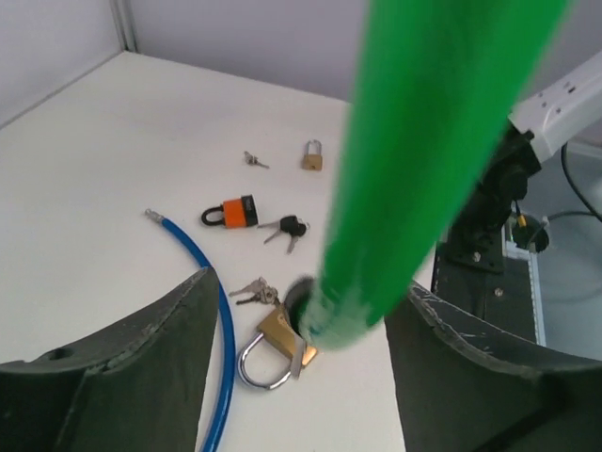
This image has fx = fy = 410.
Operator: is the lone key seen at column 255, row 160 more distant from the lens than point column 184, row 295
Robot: yes
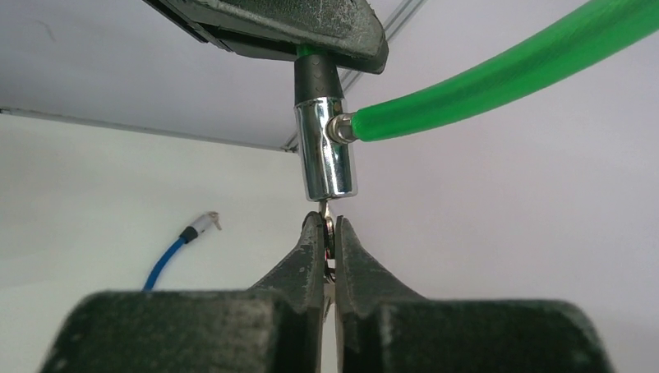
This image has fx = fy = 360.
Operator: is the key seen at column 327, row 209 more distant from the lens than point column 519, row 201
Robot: no
